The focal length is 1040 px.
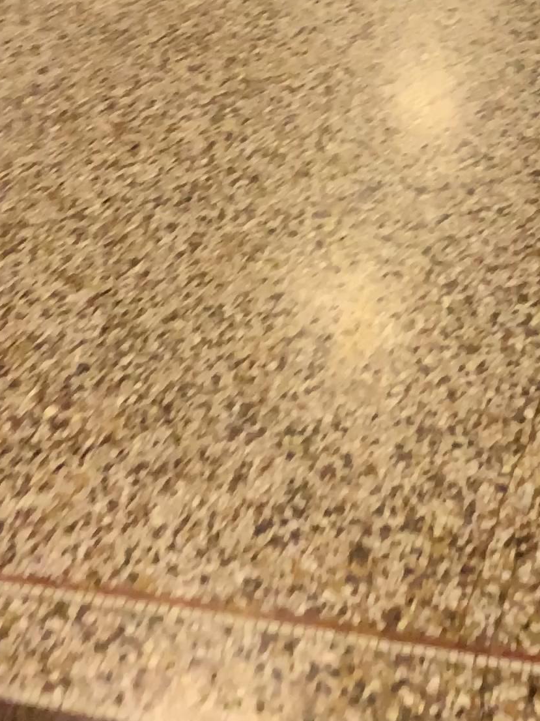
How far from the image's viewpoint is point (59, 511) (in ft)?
5.88

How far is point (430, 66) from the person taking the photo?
2.61 meters

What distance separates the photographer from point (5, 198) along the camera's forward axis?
2.49 m

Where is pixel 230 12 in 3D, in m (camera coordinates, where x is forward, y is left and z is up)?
(3.01, 0.12, 1.03)

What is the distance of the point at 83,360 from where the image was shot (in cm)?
204

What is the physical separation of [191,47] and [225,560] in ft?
5.66

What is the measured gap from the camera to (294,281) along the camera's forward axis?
6.88 ft

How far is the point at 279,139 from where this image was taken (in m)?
2.48

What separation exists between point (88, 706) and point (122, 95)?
5.63ft

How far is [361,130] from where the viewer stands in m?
2.45

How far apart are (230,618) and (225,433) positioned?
1.20 feet

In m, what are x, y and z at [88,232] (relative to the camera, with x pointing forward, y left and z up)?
(2.33, 0.40, 0.29)

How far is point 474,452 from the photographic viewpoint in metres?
1.72

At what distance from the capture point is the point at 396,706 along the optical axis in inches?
56.9

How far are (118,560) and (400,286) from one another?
76 cm

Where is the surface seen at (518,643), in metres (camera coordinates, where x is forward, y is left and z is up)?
(1.47, -0.35, -0.40)
